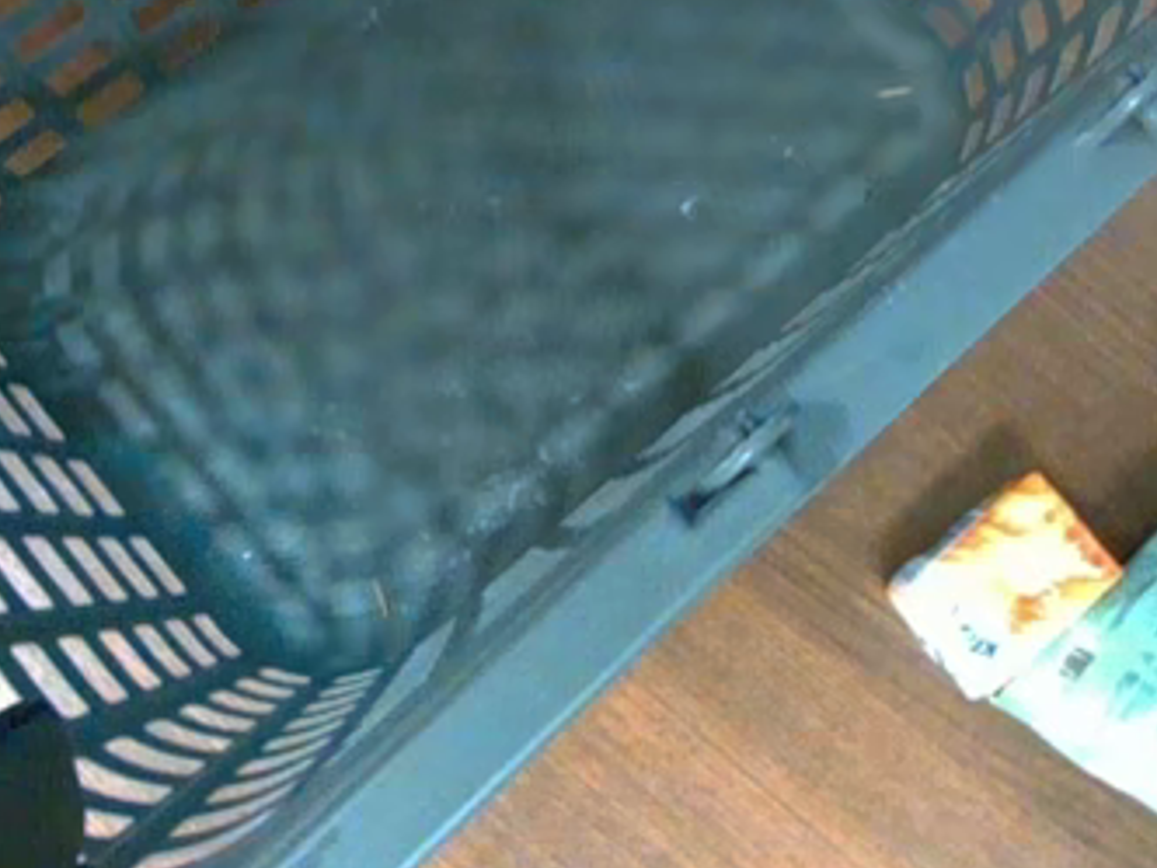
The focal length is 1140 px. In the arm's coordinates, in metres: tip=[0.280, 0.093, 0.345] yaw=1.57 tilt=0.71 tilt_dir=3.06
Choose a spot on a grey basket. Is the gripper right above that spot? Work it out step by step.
Grey basket: pixel (297, 165)
Going straight down, the gripper lands at: (602, 709)
Offset right in the picture: about -0.107 m
Offset up in the picture: about 0.179 m
Picture right, in the arm's axes = (cos(yaw), sin(yaw)) = (cos(1.57), sin(1.57)) = (0.001, 1.000)
Picture up, in the arm's axes = (-sin(yaw), cos(yaw)) = (-1.000, 0.001)
Move = offset right * picture right + offset up * picture up = -0.107 * (0.001, 1.000) + 0.179 * (-1.000, 0.001) = (-0.179, -0.107) m
Target = tip + move = (0.280, 0.093) + (-0.179, -0.107) = (0.101, -0.014) m
Distance to move = sqrt((-0.179)^2 + (-0.107)^2) = 0.209 m
Lined up (within 0.02 m)? 0.209 >= 0.02, so no
